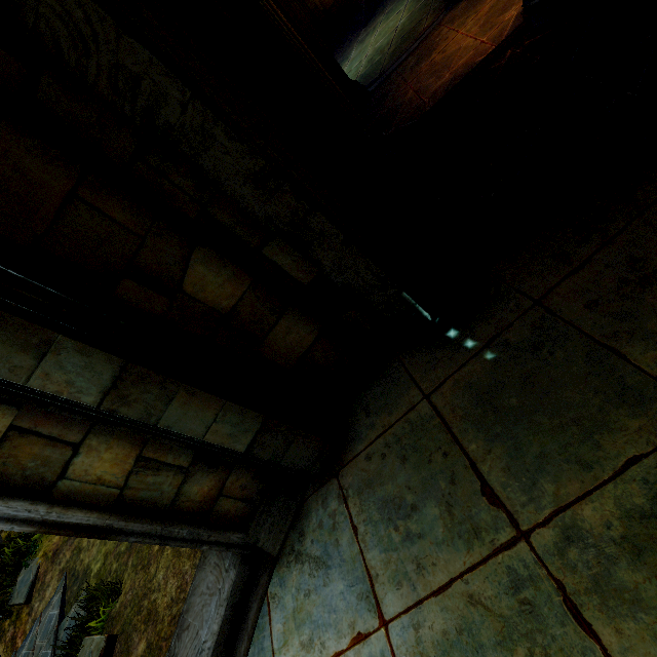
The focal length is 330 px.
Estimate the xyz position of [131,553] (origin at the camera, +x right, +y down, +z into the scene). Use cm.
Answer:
(-323, 370, 539)

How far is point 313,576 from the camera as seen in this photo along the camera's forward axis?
8.96ft

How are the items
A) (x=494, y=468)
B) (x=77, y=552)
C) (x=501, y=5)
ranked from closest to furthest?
(x=494, y=468)
(x=501, y=5)
(x=77, y=552)

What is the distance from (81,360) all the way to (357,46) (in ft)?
43.6

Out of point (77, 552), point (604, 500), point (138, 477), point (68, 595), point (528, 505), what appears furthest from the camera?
point (77, 552)

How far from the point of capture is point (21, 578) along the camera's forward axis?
7062 mm

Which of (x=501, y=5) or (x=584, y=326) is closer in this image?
(x=584, y=326)

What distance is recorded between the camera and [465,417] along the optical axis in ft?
8.10

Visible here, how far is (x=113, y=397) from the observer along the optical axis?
6.73 ft

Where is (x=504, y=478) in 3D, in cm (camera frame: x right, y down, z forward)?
(113, 96, 210)

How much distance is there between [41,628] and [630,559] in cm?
913

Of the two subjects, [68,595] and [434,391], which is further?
[68,595]

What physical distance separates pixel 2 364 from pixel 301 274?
73.9 inches

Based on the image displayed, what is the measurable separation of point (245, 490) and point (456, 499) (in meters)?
1.90

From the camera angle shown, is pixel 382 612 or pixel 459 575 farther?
pixel 382 612

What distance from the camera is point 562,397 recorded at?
82.4 inches

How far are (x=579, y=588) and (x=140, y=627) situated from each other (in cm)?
529

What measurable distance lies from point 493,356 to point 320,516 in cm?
204

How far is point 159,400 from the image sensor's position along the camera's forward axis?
2.20 metres

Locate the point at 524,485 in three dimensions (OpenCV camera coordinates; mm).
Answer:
(1200, 961, 2016)

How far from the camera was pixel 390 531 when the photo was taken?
246 centimetres

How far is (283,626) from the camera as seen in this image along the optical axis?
2.70 m

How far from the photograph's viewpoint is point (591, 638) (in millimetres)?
1549
